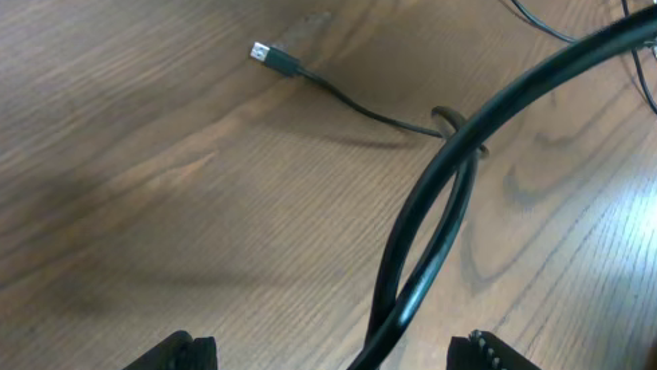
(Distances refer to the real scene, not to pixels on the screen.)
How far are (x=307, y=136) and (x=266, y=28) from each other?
111mm

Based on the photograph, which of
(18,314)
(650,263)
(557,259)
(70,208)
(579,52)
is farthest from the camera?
(650,263)

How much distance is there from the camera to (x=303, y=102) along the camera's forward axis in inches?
14.48

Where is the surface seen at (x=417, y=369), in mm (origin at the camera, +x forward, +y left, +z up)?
(298, -62, -129)

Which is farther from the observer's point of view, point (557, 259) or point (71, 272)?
point (557, 259)

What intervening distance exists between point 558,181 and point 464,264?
0.14 metres

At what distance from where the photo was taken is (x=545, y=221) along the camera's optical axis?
1.252 feet

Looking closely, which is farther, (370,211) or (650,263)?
(650,263)

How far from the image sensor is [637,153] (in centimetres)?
45.2

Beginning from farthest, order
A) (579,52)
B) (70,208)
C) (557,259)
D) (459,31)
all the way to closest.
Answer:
(459,31)
(557,259)
(70,208)
(579,52)

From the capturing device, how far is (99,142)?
0.31 m

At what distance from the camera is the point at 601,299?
363mm

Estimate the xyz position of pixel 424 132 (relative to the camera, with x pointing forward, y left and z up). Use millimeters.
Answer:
(386, -85, 47)

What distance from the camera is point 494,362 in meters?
0.08

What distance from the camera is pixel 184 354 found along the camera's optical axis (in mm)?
88

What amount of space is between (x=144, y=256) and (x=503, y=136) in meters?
0.33

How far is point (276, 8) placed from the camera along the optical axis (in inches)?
15.91

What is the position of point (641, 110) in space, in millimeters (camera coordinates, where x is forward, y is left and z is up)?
(483, -351, 83)

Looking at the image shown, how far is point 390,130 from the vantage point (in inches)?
14.93

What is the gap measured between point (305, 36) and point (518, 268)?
0.27 metres

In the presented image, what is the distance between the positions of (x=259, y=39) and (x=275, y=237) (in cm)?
18.0

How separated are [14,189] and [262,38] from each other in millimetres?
221

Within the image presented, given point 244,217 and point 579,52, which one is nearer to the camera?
point 579,52
